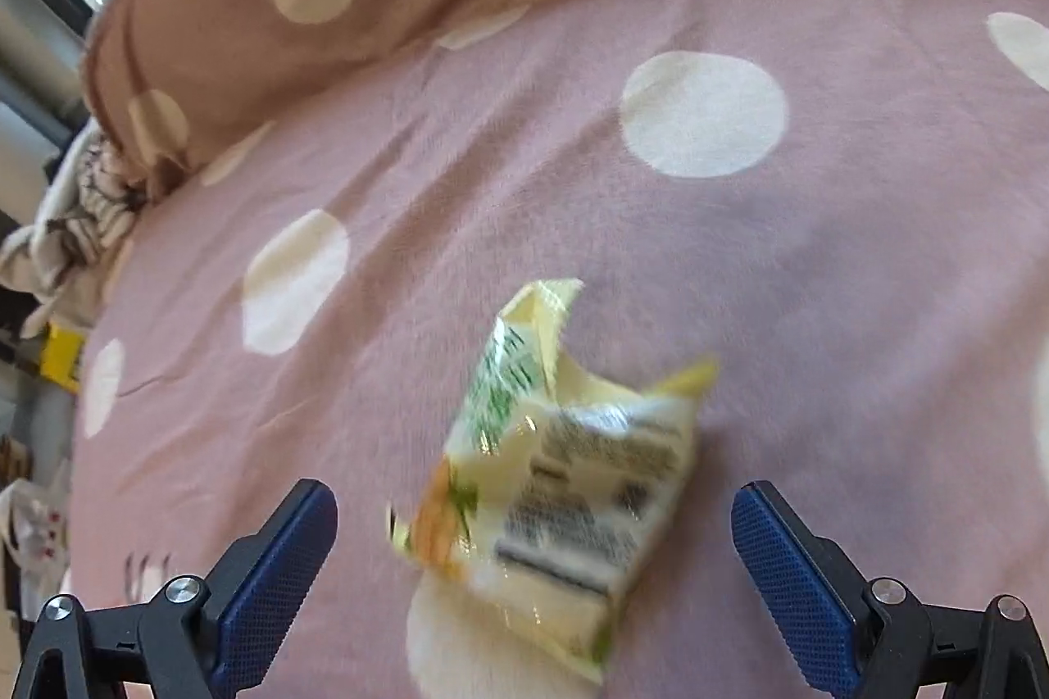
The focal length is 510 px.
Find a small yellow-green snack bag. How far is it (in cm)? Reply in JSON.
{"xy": [558, 482], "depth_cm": 11.0}
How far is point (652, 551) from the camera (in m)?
0.123
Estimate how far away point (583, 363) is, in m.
0.150
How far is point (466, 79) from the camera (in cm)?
22.6
